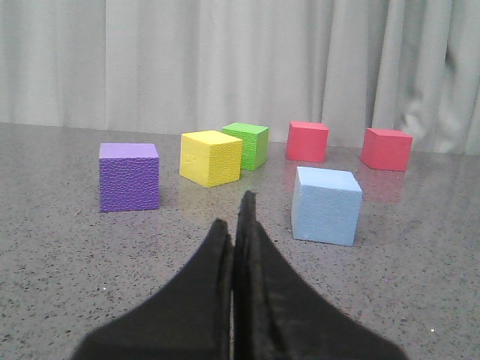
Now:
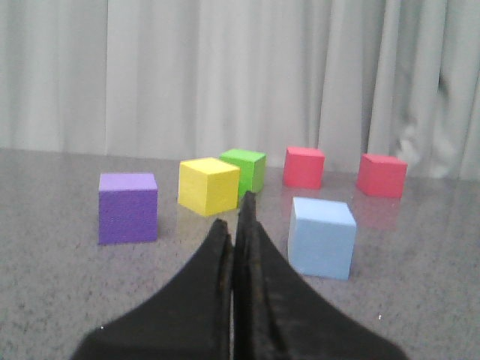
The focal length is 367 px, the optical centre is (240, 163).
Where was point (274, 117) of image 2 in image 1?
[276, 91]
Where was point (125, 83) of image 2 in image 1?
[125, 56]
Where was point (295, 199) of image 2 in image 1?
[299, 168]
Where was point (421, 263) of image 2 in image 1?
[427, 231]
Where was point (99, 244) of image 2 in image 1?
[100, 210]
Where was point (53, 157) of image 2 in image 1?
[53, 132]
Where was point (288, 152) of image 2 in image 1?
[291, 126]
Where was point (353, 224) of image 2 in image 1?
[359, 192]
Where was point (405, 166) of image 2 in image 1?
[410, 139]
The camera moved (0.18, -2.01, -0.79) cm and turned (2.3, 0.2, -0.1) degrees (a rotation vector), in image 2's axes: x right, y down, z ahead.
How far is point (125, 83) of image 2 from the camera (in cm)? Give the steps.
Same point in image 1: (125, 56)
Lens distortion: small
With the camera's turn undone = (125, 56) rotated by (-2.3, -0.2, 0.1) degrees = (125, 72)
Disparity in y = 72 - 83 = -11 px
Pixels from centre = 72 - 163 = -91 px
Depth = (focal length * move down - pixels from centre * move ahead) / disparity = (367 * (-2.01) - (-91) * (-0.79)) / (-11) = (-737.67 - 71.89) / (-11) = -809.56 / (-11) = 73.6 cm
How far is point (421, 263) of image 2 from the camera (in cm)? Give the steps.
Same point in image 1: (427, 231)
Lens distortion: small
With the camera's turn undone = (427, 231) rotated by (-2.3, -0.2, 0.1) degrees = (427, 247)
Disparity in y = 247 - 263 = -16 px
Pixels from centre = 247 - 163 = 84 px
Depth = (focal length * move down - pixels from centre * move ahead) / disparity = (367 * (-2.01) - 84 * (-0.79)) / (-16) = (-737.67 - (-66.36)) / (-16) = -671.31 / (-16) = 42.0 cm
